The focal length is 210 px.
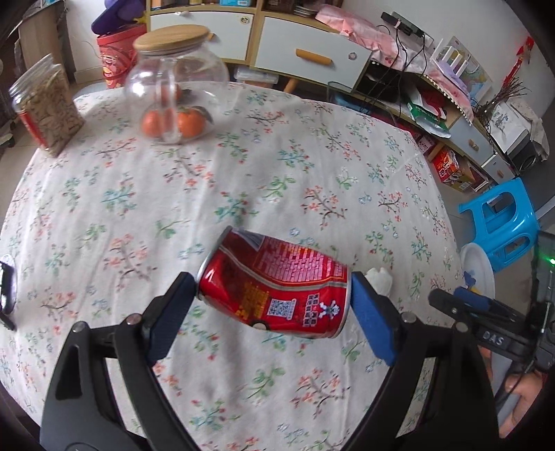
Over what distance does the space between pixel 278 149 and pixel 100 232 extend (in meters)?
0.228

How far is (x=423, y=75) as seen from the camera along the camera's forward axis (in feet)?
1.646

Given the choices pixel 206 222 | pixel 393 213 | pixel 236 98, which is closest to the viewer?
pixel 206 222

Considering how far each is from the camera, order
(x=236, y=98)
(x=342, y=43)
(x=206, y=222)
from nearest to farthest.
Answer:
1. (x=206, y=222)
2. (x=236, y=98)
3. (x=342, y=43)

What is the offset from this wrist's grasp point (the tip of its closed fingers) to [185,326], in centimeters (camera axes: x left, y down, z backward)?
(6.8, 5.4, -1.8)

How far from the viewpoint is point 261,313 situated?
0.313 feet

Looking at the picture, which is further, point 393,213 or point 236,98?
point 236,98

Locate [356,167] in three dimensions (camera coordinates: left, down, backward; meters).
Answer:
(-0.122, -0.071, -0.278)

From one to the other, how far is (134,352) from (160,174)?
196 millimetres

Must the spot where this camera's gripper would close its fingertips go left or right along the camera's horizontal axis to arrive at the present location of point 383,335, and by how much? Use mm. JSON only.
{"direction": "right", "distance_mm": 46}

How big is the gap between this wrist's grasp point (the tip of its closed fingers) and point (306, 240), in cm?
9.2

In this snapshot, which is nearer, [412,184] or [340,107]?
[412,184]

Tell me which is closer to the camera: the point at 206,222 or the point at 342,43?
the point at 206,222

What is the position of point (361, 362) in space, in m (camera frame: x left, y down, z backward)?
(-0.092, 0.145, -0.163)

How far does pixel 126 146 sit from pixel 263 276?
0.240 m

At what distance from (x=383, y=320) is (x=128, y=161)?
0.897 feet

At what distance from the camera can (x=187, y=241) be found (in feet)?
0.597

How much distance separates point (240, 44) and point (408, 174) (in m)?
0.637

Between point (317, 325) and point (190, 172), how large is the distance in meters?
0.191

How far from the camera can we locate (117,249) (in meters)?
0.163

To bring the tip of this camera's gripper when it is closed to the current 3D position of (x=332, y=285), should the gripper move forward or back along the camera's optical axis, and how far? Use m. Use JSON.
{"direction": "back", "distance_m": 0.029}

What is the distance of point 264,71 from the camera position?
0.617m

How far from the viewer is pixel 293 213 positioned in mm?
224

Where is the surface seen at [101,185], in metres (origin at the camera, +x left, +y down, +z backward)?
(0.191, -0.037, -0.185)

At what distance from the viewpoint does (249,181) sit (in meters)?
0.226

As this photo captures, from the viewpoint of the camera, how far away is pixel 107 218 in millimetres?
172

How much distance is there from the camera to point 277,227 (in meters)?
0.212
